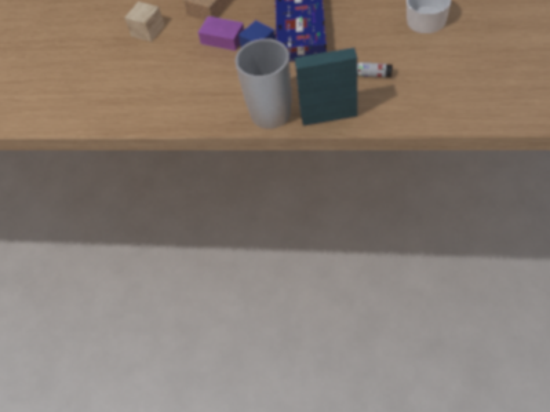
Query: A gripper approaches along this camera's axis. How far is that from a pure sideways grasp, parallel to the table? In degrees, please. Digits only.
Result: 57
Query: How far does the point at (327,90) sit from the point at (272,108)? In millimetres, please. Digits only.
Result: 74
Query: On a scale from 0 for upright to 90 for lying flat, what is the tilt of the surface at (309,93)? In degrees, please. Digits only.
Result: 0
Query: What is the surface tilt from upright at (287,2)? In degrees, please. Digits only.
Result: 90
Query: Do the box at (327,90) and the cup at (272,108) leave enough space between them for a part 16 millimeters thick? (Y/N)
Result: N
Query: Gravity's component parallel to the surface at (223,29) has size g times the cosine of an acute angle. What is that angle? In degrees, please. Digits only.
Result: 89
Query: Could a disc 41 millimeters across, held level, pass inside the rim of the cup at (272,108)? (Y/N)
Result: Y
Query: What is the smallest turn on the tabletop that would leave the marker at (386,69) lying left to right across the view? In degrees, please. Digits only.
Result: 12
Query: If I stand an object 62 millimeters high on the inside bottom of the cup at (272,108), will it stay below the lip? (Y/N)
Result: Y
